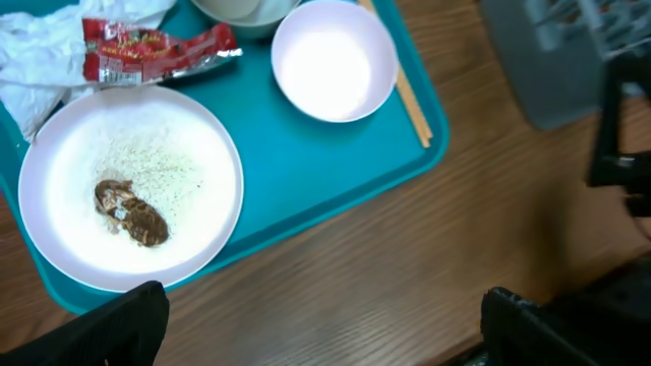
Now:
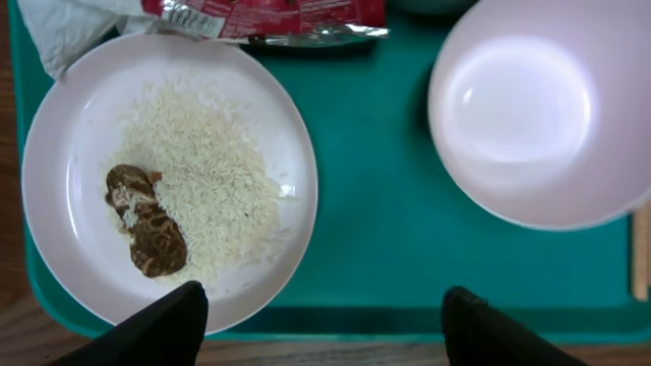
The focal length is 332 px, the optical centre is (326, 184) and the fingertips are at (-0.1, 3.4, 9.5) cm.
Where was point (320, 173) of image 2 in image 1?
[235, 146]
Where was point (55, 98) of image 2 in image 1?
[31, 157]
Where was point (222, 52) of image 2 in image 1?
[144, 92]
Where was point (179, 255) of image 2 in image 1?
[163, 227]
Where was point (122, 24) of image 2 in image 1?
[67, 96]
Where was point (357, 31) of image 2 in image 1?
[224, 55]
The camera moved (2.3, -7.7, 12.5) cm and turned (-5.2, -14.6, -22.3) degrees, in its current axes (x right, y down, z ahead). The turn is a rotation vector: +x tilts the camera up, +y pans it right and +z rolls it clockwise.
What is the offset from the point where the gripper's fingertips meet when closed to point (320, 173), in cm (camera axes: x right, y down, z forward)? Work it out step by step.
In image 1: (235, 146)
Lens distortion: small
Without the rotation = (235, 146) rotated by (5.2, 14.6, 22.3) degrees = (345, 102)
Shift in y = 102 - 173 = -71 px
Pixels from centre = 102 - 184 = -82 px
Depth = (focal length · move down - pixels from centre · move ahead) / shift = (332 · (-7.7) - (-82) · 12.5) / (-71) = (-2556.4 - (-1025)) / (-71) = -1531.4 / (-71) = 21.6 cm
Right of the camera = (x - centre x) · depth / focal length = (320 - 326) · 21.6 / 332 = -0.4 cm
Down from the camera = (y - centre y) · depth / focal length = (173 - 184) · 21.6 / 332 = -0.7 cm
From the fingertips = (right, down, depth) - fingertips = (-0.4, -0.7, 21.6) - (-0.1, 3.4, 9.5) = (-0.3, -4.1, 12.1) cm
Between the fingers? no
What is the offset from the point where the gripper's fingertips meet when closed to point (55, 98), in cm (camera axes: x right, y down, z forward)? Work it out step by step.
In image 1: (31, 157)
Lens distortion: small
Without the rotation = (31, 157) rotated by (5.2, 14.6, 22.3) degrees = (182, 53)
Shift in x = 182 - 55 = 127 px
Pixels from centre = 182 - 326 = -144 px
Depth = (focal length · move right - pixels from centre · move ahead) / shift = (332 · 2.3 - (-144) · 12.5) / 127 = (763.6 - (-1800)) / 127 = 2563.6 / 127 = 20.2 cm
Right of the camera ≈ -16.8 cm
Down from the camera ≈ -5.3 cm
From the fingertips = (right, down, depth) - fingertips = (-16.8, -5.3, 20.2) - (-0.1, 3.4, 9.5) = (-16.7, -8.7, 10.7) cm
Between the fingers? no
